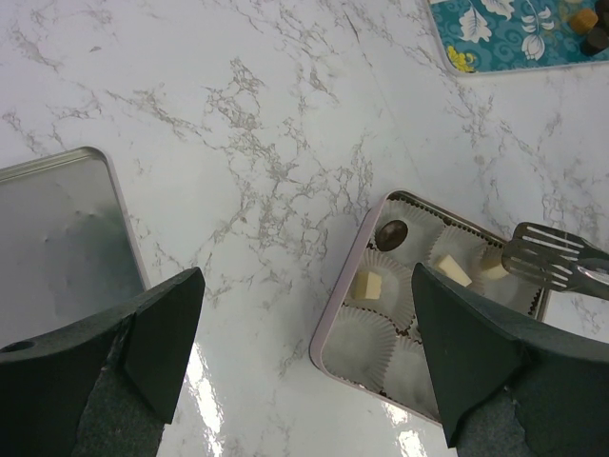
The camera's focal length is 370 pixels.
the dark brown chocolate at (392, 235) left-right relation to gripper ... right
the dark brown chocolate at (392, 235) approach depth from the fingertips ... 0.15 meters
